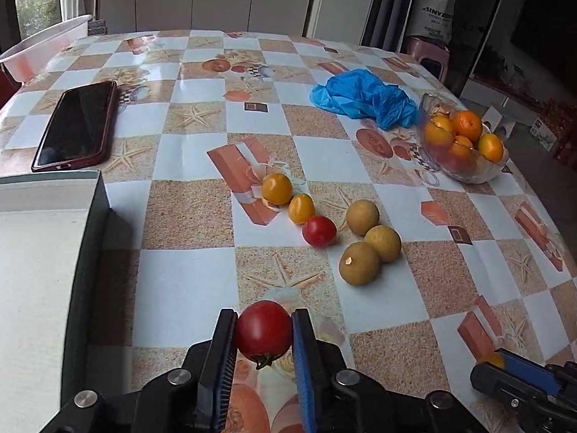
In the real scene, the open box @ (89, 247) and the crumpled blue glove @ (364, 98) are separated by thirty-two centimetres, point to point.
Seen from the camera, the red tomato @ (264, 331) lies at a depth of eleven centimetres.
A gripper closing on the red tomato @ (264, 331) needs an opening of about two centimetres.
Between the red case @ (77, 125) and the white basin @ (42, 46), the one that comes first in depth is the red case.
